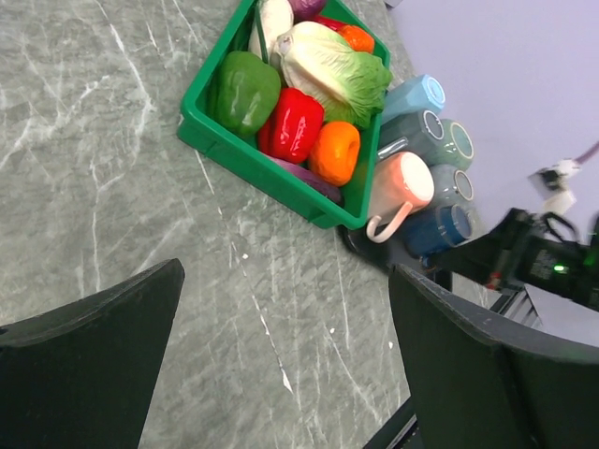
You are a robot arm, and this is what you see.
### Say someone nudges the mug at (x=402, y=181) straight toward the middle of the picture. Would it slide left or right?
left

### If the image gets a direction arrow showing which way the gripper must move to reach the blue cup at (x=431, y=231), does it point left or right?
right

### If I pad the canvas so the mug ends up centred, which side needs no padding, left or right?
left

